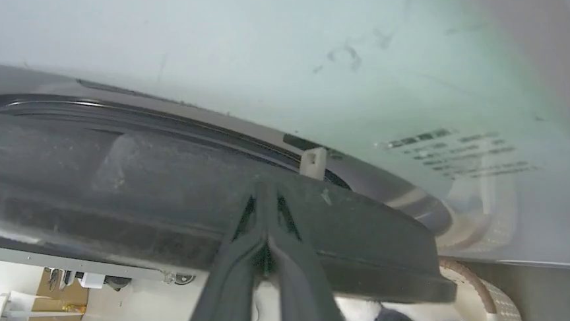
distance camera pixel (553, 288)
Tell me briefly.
The depth of pixel (553, 288) is 446 millimeters.

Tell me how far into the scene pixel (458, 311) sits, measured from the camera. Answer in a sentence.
The distance from the camera to pixel (458, 311) comes out to 448 millimeters.

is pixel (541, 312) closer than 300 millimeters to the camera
Nope.

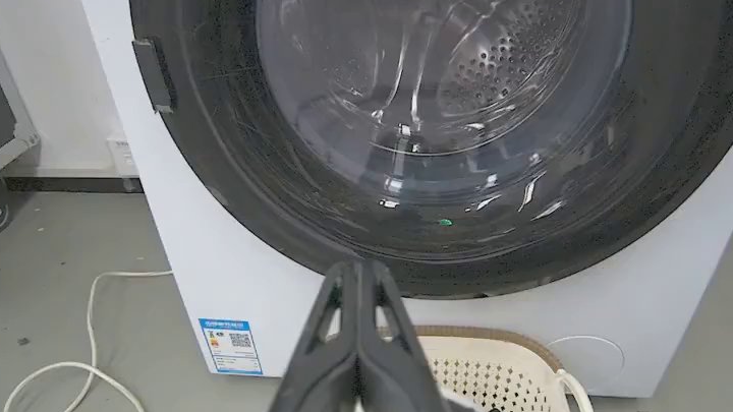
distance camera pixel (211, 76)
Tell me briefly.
The depth of pixel (211, 76) is 445 millimeters.

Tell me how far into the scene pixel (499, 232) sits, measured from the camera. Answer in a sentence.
The distance from the camera to pixel (499, 232) comes out to 465 millimeters.

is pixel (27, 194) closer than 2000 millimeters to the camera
Yep.

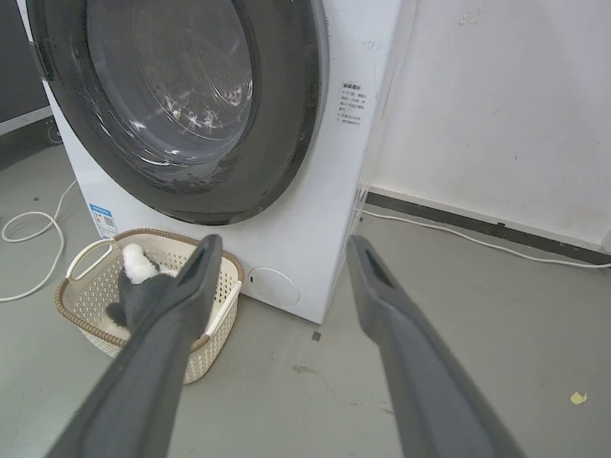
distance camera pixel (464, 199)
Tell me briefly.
The depth of pixel (464, 199) is 959 millimeters.

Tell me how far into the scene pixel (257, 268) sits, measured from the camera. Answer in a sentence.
The distance from the camera to pixel (257, 268) comes out to 613 millimeters.

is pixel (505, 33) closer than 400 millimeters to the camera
Nope.

